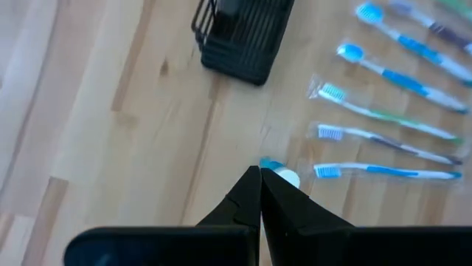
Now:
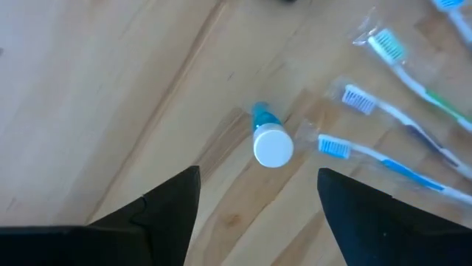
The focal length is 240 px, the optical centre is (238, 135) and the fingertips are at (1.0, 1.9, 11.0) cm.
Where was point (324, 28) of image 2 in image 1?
[288, 95]
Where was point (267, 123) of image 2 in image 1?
[277, 167]
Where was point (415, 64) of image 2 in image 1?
[355, 97]
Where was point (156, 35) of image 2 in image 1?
[177, 135]
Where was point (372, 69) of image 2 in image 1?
[329, 110]
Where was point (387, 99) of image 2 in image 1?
[349, 125]
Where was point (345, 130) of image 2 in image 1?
[331, 156]
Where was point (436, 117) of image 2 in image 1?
[387, 125]
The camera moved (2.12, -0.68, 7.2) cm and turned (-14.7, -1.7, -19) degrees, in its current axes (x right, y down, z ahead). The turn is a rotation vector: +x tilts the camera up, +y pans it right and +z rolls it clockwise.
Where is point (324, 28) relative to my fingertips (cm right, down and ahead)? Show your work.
Match in image 1: (288, 95)
Lens distortion: small
Without the rotation = (288, 95) rotated by (14.7, 1.7, 19) degrees = (321, 50)
Disparity in y = 50 − 28 = 22 px
Pixels from centre = 50 − 135 = -85 px
Depth = (focal length × move down − pixels from centre × move ahead) ÷ disparity = (240 × (-0.68) − (-85) × 7.2) ÷ 22 = (-163.2 − (-612)) ÷ 22 = 448.8 ÷ 22 = 20.4 cm
Right of the camera ≈ 7.5 cm
Down from the camera ≈ -9.2 cm
From the fingertips = (right, down, depth) − fingertips = (7.5, -9.2, 20.4) − (1.0, 1.9, 11.0) = (6.5, -11.1, 9.4) cm
Is that point where the fingertips would close? no
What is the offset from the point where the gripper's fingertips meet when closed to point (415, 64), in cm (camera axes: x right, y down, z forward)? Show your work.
Match in image 1: (355, 97)
Lens distortion: small
Without the rotation = (355, 97) rotated by (14.7, 1.7, 19) degrees = (388, 76)
Disparity in x = 388 − 415 = -27 px
Pixels from centre = 388 − 238 = 150 px
Depth = (focal length × move right − pixels from centre × move ahead) ÷ disparity = (240 × 2.12 − 150 × 7.2) ÷ (-27) = (508.8 − 1080) ÷ (-27) = -571.2 ÷ (-27) = 21.2 cm
Right of the camera ≈ 16.0 cm
Down from the camera ≈ -6.3 cm
From the fingertips = (right, down, depth) − fingertips = (16.0, -6.3, 21.2) − (1.0, 1.9, 11.0) = (15.0, -8.2, 10.2) cm
Is that point where the fingertips would close? no
